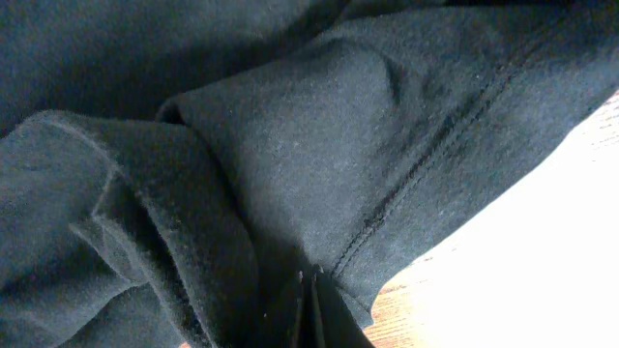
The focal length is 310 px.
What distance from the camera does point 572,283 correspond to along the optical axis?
148 millimetres

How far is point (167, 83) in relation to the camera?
0.426 feet

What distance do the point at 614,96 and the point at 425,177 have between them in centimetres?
7.7

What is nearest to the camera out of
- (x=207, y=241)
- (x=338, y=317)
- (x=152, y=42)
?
(x=338, y=317)

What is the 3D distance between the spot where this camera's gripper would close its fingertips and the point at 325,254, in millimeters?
39

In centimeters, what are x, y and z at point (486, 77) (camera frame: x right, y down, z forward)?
(6.3, -3.3, 11.0)

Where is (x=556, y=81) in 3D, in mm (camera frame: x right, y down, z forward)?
(86, -31, 107)

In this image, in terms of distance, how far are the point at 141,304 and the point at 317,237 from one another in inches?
3.91

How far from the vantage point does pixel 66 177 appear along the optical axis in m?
0.138

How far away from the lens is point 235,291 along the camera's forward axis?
0.100 metres

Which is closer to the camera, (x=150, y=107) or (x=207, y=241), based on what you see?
(x=207, y=241)

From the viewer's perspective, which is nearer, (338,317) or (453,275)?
(338,317)

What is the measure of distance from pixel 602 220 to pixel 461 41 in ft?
0.343

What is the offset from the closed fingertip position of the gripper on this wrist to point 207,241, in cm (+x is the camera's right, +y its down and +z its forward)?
(-3.1, -1.3, 0.4)

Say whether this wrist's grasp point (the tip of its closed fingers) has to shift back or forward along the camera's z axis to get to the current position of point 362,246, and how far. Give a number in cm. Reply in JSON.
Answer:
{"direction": "forward", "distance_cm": 3.6}

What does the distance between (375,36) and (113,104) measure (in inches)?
4.33

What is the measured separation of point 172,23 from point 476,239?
16.0 cm

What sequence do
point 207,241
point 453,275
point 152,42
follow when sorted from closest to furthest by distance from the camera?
point 207,241, point 152,42, point 453,275

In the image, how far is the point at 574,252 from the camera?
0.143 metres

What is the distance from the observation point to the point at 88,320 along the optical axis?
164mm

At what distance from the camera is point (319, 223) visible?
0.427ft

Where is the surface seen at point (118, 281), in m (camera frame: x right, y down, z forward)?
(-0.091, 0.053, 0.150)

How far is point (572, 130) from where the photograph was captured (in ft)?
0.391

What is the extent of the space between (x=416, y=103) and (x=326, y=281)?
76 millimetres

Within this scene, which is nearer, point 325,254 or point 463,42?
point 463,42

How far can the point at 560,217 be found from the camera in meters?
0.137

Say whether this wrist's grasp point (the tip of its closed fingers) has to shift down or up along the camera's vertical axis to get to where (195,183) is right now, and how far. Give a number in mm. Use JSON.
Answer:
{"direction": "up", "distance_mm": 31}
